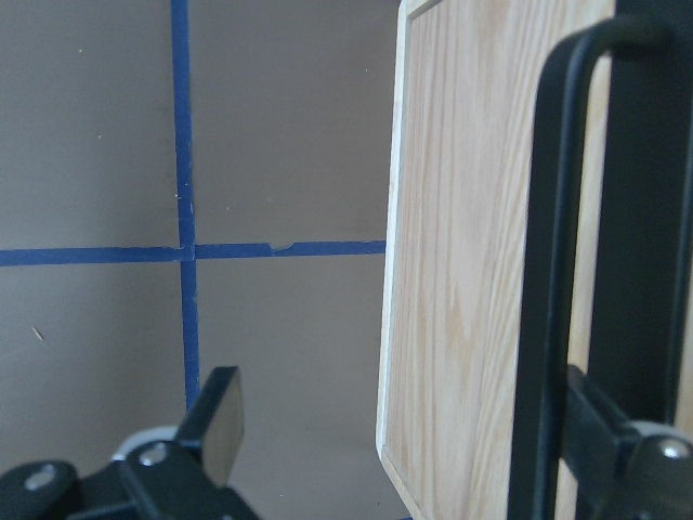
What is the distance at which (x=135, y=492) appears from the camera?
0.09 meters

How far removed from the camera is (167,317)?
0.34m

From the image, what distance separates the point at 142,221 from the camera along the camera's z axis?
1.051ft

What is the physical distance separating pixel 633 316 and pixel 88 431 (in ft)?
1.11

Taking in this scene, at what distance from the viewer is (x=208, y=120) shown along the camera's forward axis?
0.32 metres

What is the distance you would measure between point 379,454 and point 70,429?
0.22 metres

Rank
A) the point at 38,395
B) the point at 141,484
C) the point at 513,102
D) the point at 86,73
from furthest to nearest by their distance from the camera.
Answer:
the point at 38,395
the point at 86,73
the point at 513,102
the point at 141,484

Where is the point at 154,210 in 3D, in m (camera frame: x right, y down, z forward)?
(-0.127, -0.030, 0.321)

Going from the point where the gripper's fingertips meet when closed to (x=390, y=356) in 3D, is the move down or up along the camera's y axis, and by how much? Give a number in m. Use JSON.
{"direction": "down", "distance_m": 0.033}

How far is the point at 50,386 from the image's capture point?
1.068 feet

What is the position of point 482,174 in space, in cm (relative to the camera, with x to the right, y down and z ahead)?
(6.0, -4.0, 24.1)

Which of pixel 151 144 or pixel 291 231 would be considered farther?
pixel 291 231

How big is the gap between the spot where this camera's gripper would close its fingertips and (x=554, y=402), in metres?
0.05

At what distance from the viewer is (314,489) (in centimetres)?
39.1

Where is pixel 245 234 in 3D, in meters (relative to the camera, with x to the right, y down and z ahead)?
(-0.074, -0.016, 0.339)

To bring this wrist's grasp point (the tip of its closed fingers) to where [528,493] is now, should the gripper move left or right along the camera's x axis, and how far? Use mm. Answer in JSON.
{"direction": "right", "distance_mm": 35}

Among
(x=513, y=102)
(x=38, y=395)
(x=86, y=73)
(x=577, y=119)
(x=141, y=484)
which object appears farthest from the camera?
(x=38, y=395)

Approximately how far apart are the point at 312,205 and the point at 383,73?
0.10 metres

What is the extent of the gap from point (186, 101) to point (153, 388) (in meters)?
0.19

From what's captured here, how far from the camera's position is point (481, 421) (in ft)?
0.81

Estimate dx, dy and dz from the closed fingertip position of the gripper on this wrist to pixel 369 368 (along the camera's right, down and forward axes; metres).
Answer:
(-0.001, 0.045, 0.224)

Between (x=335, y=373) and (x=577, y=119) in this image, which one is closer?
(x=577, y=119)

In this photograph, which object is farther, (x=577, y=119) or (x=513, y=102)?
(x=513, y=102)

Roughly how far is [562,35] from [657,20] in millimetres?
56

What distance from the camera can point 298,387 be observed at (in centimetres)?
37.1

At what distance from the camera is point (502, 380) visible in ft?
0.75

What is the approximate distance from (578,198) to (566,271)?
0.02m
